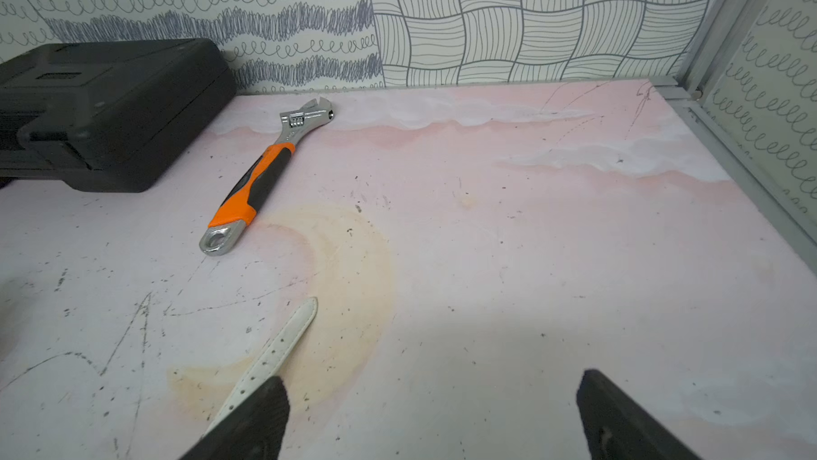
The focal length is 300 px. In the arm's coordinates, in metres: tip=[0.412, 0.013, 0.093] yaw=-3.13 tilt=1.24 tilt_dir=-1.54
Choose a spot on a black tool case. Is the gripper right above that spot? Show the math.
Black tool case: at (108, 106)
Going straight down, the gripper lands at: (437, 445)
Gap right in the image ≈ -0.274 m
Gap up in the image ≈ 0.208 m
Image right, in the arm's axes = (cos(yaw), sin(yaw)) = (cos(-3.13), sin(-3.13)) = (-1.000, -0.012)
Image up, in the arm's axes = (-sin(yaw), cos(yaw)) = (0.012, -1.000)
Move = gap right × image right + gap up × image up = -0.274 × (-1.000, -0.012) + 0.208 × (0.012, -1.000) = (0.276, -0.205) m
New position = tip + move = (0.412, 0.013) + (0.276, -0.205) = (0.688, -0.192) m
Distance to move = √(0.276² + (-0.205)²) = 0.344 m
Lined up (within 0.02 m)? 0.344 ≥ 0.02, so no
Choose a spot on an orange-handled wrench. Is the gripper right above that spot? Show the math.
Orange-handled wrench: at (262, 181)
Going straight down, the gripper lands at: (437, 445)
Gap right in the image ≈ -0.149 m
Gap up in the image ≈ 0.174 m
Image right, in the arm's axes = (cos(yaw), sin(yaw)) = (cos(-3.13), sin(-3.13)) = (-1.000, -0.012)
Image up, in the arm's axes = (-sin(yaw), cos(yaw)) = (0.012, -1.000)
Move = gap right × image right + gap up × image up = -0.149 × (-1.000, -0.012) + 0.174 × (0.012, -1.000) = (0.151, -0.172) m
New position = tip + move = (0.412, 0.013) + (0.151, -0.172) = (0.563, -0.159) m
Distance to move = √(0.151² + (-0.172)²) = 0.229 m
Lined up (within 0.02 m)? 0.229 ≥ 0.02, so no
